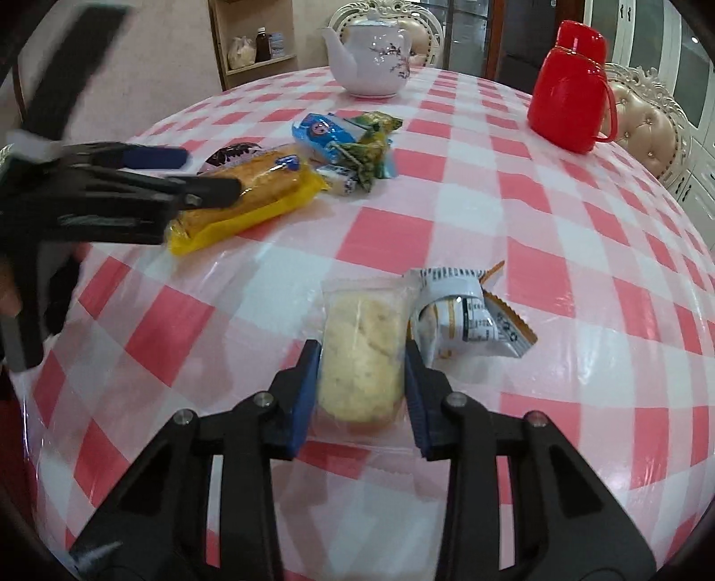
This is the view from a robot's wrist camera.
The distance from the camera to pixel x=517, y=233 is 18.5 centimeters.
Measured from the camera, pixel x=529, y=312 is 14.2 centimeters away.
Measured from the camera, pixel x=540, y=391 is 11.3 centimeters away.
